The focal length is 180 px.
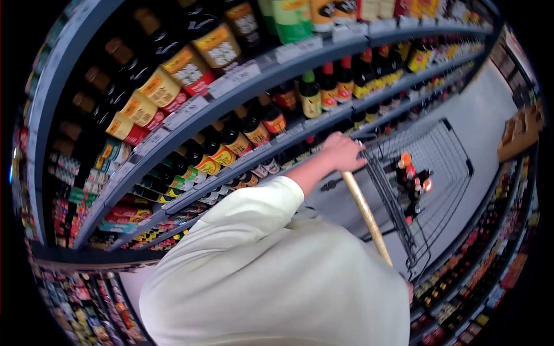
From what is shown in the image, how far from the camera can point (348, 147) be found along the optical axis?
1.323 feet

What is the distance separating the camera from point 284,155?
2.612ft

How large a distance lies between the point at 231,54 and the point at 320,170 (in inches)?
11.63

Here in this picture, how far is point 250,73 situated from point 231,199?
234 millimetres

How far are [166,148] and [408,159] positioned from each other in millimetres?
1045

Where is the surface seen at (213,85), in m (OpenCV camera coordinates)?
(-0.125, -0.156, 0.282)

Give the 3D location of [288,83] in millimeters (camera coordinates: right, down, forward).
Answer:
(23, -273, 511)

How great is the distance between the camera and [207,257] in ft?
0.506

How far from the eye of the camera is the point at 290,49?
0.279 metres

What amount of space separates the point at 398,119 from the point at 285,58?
3.928 feet

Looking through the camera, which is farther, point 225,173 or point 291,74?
point 225,173

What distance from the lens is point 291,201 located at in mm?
339

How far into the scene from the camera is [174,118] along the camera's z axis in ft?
0.974

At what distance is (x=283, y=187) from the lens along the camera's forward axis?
339 millimetres

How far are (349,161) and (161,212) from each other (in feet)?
2.594

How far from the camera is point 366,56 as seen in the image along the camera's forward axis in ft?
1.387

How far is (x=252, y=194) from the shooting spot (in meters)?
0.311

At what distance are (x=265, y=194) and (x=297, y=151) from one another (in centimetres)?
50.2

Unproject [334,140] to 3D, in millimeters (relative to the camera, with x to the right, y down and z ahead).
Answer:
(129, -73, 416)
